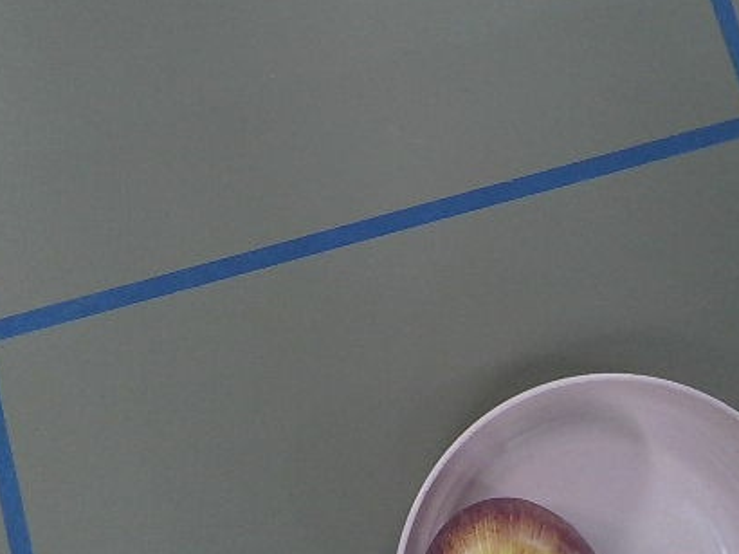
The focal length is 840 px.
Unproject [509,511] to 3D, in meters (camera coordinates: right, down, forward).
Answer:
(0.056, 0.095, 0.340)

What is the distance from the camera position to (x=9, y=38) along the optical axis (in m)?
0.42

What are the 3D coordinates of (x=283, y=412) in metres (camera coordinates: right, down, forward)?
(-0.041, 0.065, 0.403)

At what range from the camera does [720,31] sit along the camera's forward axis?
424 mm

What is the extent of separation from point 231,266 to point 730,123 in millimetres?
260

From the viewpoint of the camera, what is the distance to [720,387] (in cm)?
40.4

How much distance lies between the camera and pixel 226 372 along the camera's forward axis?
1.329ft

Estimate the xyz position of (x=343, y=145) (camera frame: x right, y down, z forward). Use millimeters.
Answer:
(-13, -66, 417)

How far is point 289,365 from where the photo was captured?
0.41m

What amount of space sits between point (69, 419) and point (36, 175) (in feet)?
0.40

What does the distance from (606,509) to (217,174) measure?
0.25m

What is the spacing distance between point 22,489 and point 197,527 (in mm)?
85

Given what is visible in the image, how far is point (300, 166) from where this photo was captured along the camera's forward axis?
0.42 m

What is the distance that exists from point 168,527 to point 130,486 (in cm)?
2.6

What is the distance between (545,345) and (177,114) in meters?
0.21

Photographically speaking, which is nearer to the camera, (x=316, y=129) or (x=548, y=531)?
(x=548, y=531)

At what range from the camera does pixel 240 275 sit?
41.0 centimetres

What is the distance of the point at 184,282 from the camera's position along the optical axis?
0.41 metres

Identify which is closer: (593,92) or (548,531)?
(548,531)

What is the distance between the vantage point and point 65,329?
1.337 ft
